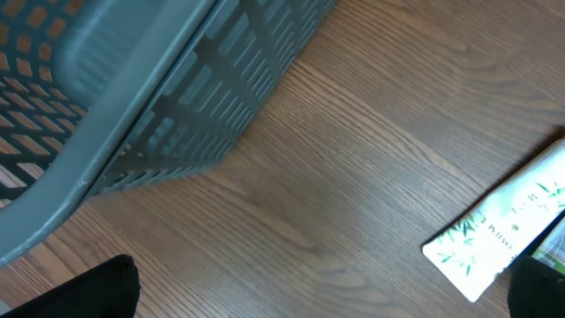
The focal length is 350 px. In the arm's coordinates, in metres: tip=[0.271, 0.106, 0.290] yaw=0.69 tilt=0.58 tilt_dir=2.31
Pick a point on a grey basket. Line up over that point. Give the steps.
Grey basket: pixel (158, 41)
Where the gripper would land: (324, 214)
Offset right in the image ≈ -0.062 m
Offset up in the image ≈ 0.081 m
Image right, in the arm's axes = (cos(yaw), sin(yaw)) = (cos(0.69), sin(0.69)) = (0.771, 0.637)
Image up, in the arm's axes = (-sin(yaw), cos(yaw)) = (-0.637, 0.771)
Move = offset right × image right + offset up × image up = -0.062 × (0.771, 0.637) + 0.081 × (-0.637, 0.771) = (-0.099, 0.023) m
Goal = tip + move = (0.271, 0.106) + (-0.099, 0.023) = (0.172, 0.129) m
Length of the move = √((-0.099)² + 0.023²) = 0.102 m
Lined up before moving (within 0.02 m)? 0.102 ≥ 0.02, so no
